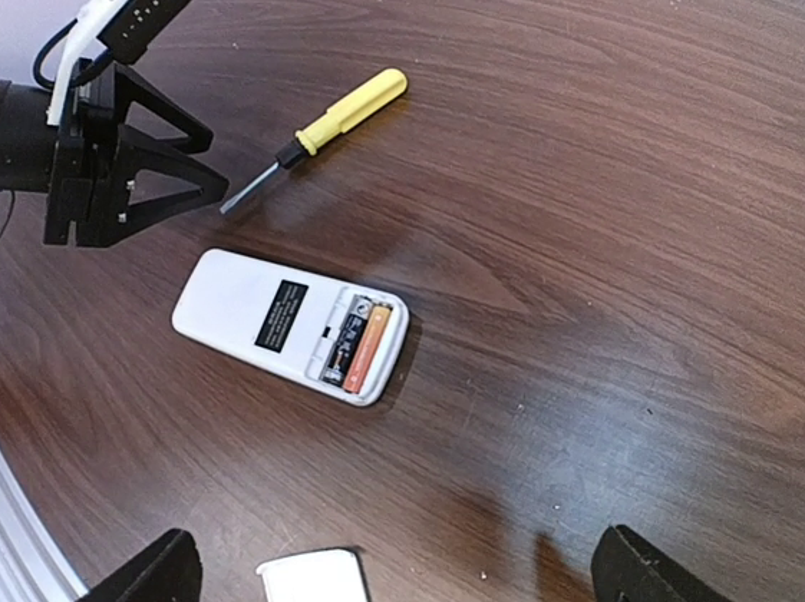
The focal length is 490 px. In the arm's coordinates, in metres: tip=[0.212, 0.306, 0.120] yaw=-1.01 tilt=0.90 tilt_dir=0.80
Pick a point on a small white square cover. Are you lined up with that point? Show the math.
Small white square cover: at (314, 589)
Going straight down, the gripper lands at: (476, 540)
Error right in the picture: about -0.072 m
Error up in the picture: about -0.023 m
Picture right, in the arm's axes = (cos(yaw), sin(yaw)) = (cos(-1.01), sin(-1.01)) = (0.532, -0.847)
Picture up, in the arm's axes = (-sin(yaw), cos(yaw)) = (0.847, 0.532)
Move = error right * picture right + error up * picture up = -0.072 * (0.532, -0.847) + (-0.023) * (0.847, 0.532) = (-0.058, 0.049) m
Target = tip + move = (0.212, 0.306) + (-0.058, 0.049) = (0.154, 0.355) m
Distance to move = sqrt((-0.058)^2 + 0.049^2) = 0.076 m
Lined up (within 0.02 m)? 0.076 >= 0.02, so no
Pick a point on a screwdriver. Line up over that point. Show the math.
Screwdriver: at (346, 113)
Going straight down, the gripper lands at: (476, 540)
Error right in the picture: about -0.055 m
Error up in the picture: about 0.243 m
Picture right, in the arm's axes = (cos(yaw), sin(yaw)) = (cos(-1.01), sin(-1.01)) = (0.532, -0.847)
Picture up, in the arm's axes = (-sin(yaw), cos(yaw)) = (0.847, 0.532)
Move = error right * picture right + error up * picture up = -0.055 * (0.532, -0.847) + 0.243 * (0.847, 0.532) = (0.177, 0.176) m
Target = tip + move = (0.212, 0.306) + (0.177, 0.176) = (0.389, 0.482) m
Distance to move = sqrt(0.177^2 + 0.176^2) = 0.250 m
Lined up before moving (within 0.02 m)? 0.250 >= 0.02, so no
